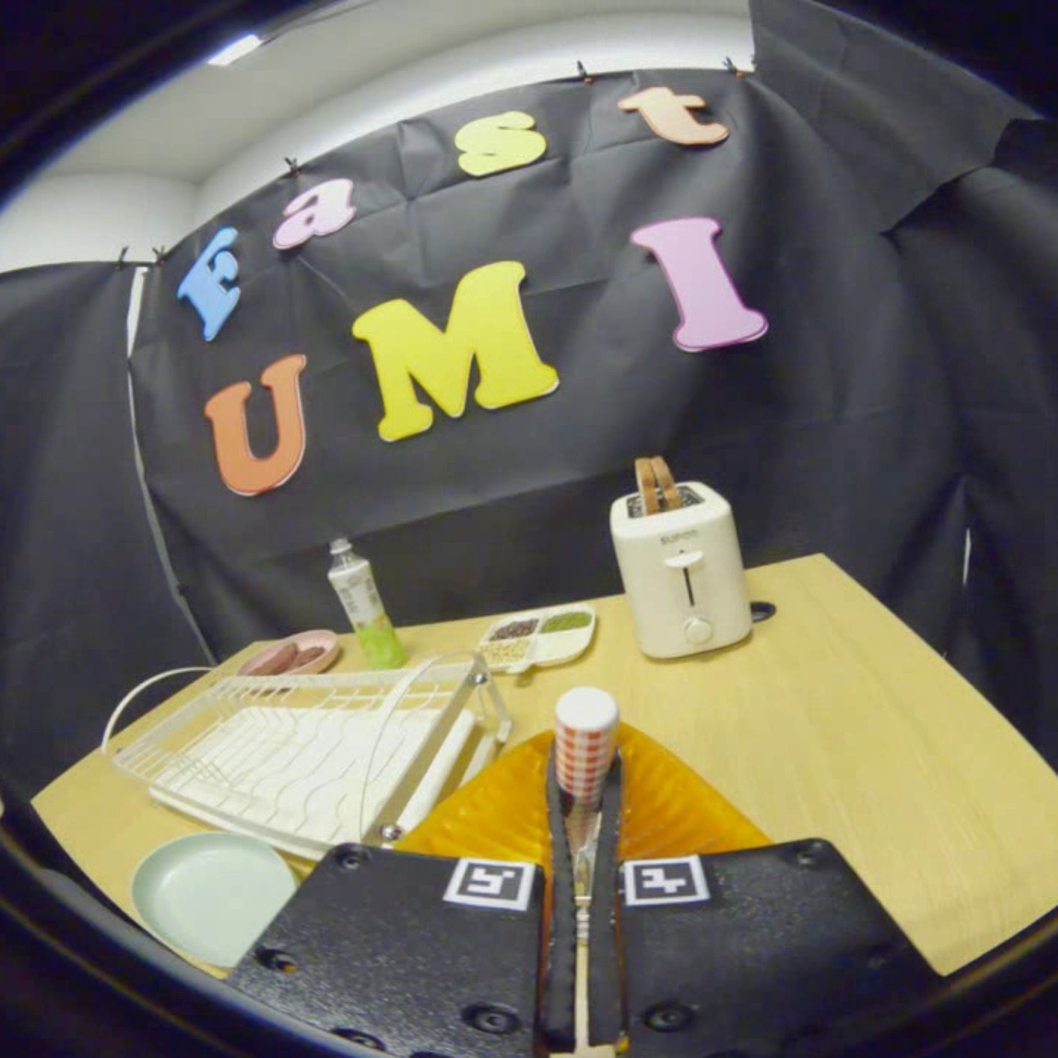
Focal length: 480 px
### Find the true width of the cream toaster.
Approximately 123 millimeters

### What's the camera's distance to the cream toaster?
Approximately 462 millimeters

